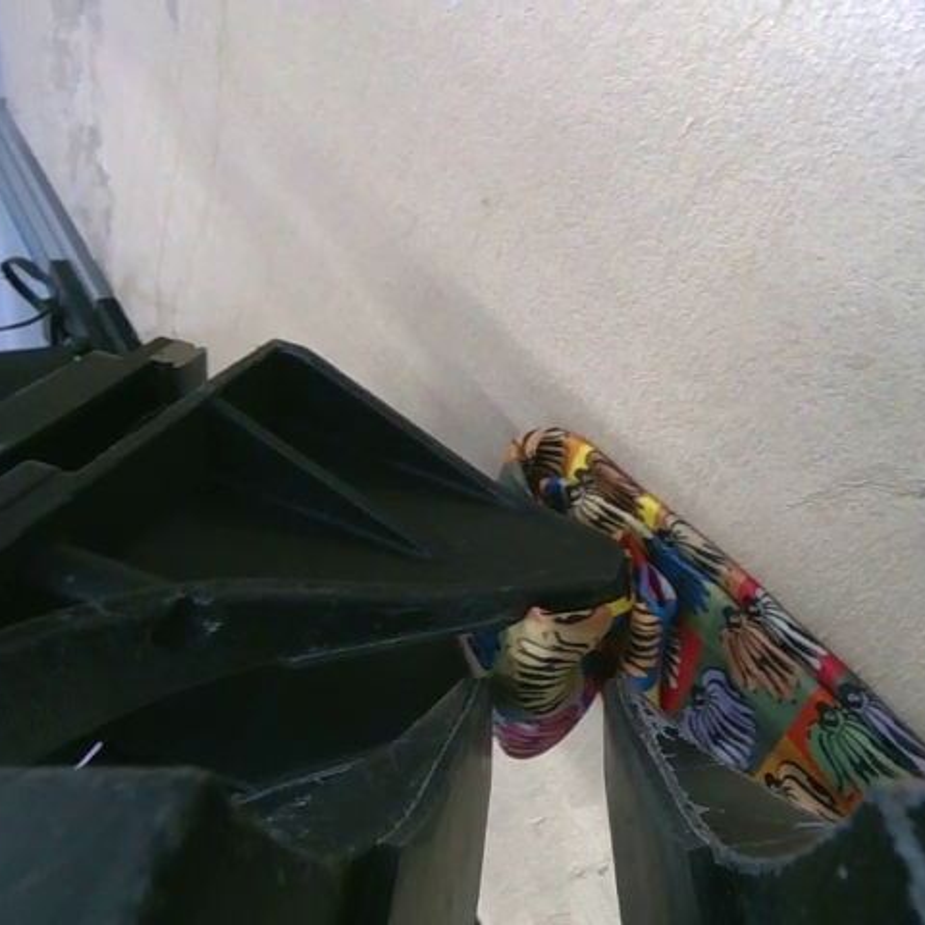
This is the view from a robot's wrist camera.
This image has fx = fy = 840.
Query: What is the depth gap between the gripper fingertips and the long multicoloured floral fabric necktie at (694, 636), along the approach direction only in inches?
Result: 0.6in
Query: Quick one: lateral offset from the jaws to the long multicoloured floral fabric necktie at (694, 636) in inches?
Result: 1.2in right
